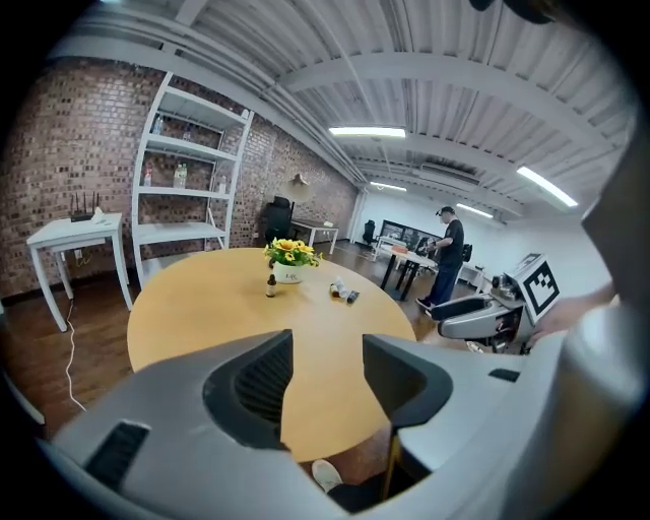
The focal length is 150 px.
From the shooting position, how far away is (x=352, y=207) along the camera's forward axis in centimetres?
631.3

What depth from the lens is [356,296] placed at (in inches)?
25.22

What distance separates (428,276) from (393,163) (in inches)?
142.06

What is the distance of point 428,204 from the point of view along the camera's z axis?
4.741 meters

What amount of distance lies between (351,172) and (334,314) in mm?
5185

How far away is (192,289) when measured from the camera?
39.8 cm

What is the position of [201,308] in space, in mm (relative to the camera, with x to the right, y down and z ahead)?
(-360, 153, 349)

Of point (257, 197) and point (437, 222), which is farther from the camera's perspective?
point (437, 222)

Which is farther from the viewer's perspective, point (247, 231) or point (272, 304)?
point (247, 231)

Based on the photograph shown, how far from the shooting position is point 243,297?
45.7 cm

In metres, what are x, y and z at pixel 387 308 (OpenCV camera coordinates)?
(0.254, 0.232, 0.617)

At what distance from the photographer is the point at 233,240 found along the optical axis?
230.0cm

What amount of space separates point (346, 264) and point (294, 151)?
2.727 m

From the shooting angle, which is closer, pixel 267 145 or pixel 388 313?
pixel 388 313

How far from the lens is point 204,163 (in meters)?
1.491

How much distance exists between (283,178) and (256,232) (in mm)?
1189

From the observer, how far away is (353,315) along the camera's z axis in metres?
0.525

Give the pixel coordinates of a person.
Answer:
[446,266]
